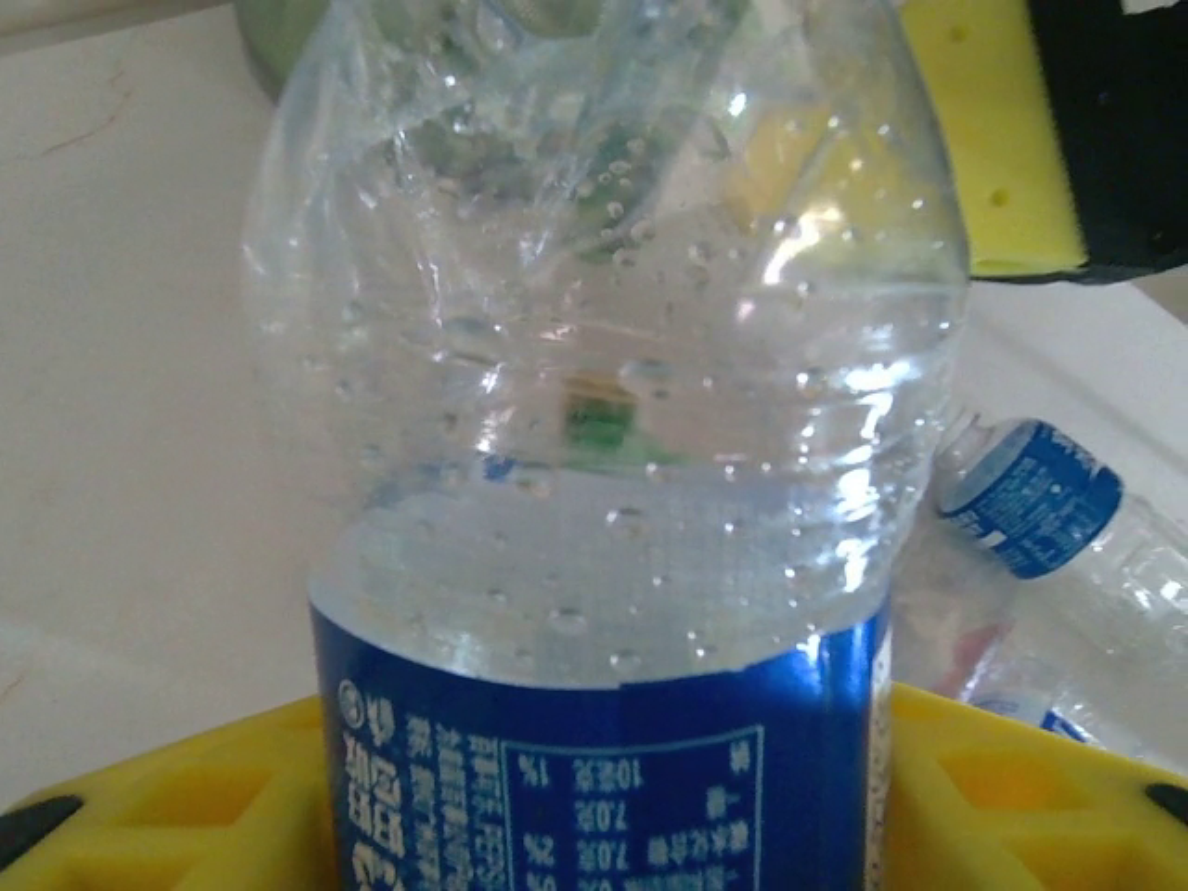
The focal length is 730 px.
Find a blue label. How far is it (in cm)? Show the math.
Pixel: (1058, 496)
Edge pixels: (994, 549), (1090, 453)
Size in pixels = sqrt((1090 - 994)^2 + (549 - 453)^2) = 136 px
Real size: about 5.8 cm
Depth = focal length * real size / size in pixels = 730 * 5.8 / 136 = 31.1 cm
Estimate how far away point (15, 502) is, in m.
0.256
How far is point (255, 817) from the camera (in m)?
0.061
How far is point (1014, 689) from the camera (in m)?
0.303
